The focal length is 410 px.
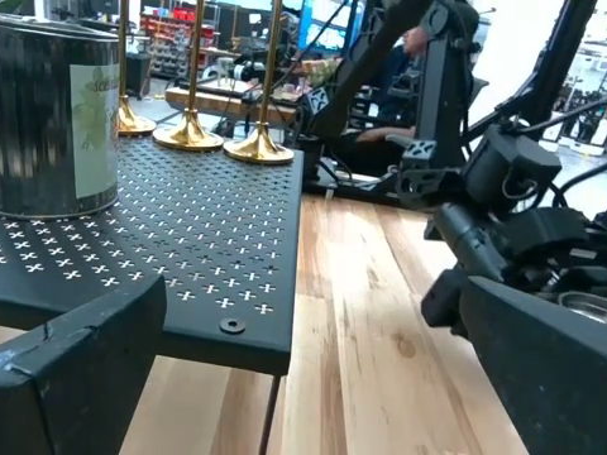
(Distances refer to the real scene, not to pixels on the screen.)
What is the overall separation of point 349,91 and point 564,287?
0.411 m

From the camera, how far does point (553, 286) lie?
1.253ft

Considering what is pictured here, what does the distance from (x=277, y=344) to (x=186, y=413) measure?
0.500 feet

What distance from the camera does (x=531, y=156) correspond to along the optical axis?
377 millimetres

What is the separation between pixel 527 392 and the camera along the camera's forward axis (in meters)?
0.085

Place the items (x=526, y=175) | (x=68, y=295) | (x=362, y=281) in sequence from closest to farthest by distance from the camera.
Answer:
(x=68, y=295) → (x=526, y=175) → (x=362, y=281)

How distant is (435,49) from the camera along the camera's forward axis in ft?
1.561

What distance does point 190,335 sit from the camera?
152 mm

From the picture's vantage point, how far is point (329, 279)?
465mm

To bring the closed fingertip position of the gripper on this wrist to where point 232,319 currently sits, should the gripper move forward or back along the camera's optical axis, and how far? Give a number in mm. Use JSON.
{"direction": "forward", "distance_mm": 52}

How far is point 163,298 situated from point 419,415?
26.3cm

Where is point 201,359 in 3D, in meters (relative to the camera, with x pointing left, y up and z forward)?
(0.039, -0.051, 0.155)

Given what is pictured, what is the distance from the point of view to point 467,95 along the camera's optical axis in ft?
1.565

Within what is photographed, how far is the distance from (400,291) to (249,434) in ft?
0.857

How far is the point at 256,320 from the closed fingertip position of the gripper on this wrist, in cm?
6.1

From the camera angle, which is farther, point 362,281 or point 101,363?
point 362,281

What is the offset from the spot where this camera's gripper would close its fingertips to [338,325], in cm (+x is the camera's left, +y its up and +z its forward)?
(-2.9, -7.2, 27.9)

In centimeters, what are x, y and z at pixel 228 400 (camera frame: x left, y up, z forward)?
(5.3, -12.1, 28.1)

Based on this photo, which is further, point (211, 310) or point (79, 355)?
point (211, 310)

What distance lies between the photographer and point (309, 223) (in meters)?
0.606

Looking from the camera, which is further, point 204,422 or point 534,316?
point 204,422

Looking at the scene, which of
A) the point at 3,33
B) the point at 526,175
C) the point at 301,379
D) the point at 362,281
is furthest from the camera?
the point at 362,281

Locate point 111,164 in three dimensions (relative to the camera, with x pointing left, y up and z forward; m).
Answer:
(0.115, 0.038, 0.239)

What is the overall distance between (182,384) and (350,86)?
1.678ft

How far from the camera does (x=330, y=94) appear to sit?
2.220 ft

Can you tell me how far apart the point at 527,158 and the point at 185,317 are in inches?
13.27

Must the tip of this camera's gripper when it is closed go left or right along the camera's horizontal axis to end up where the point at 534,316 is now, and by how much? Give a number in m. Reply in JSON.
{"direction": "right", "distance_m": 0.042}
